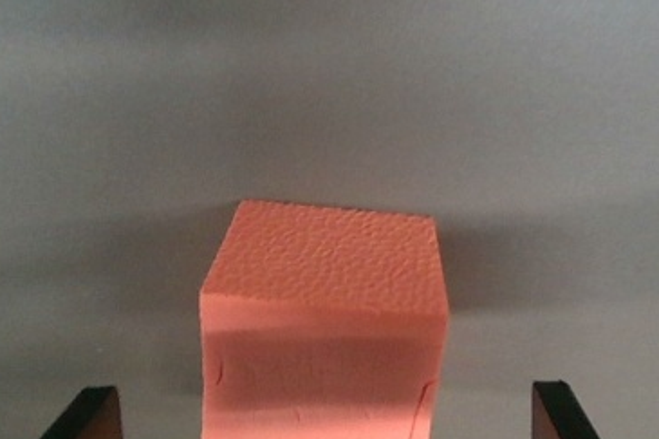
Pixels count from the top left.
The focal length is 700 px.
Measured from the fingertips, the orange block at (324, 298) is 2.4 cm away.
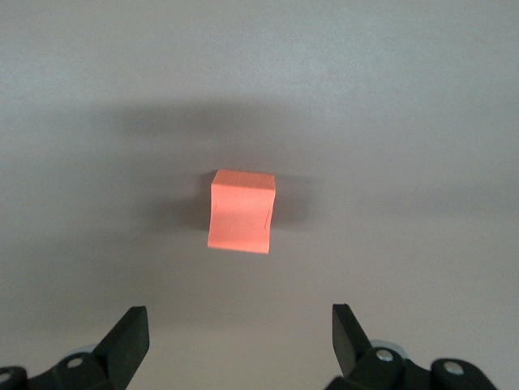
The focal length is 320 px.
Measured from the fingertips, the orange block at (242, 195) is 14.1 cm away.
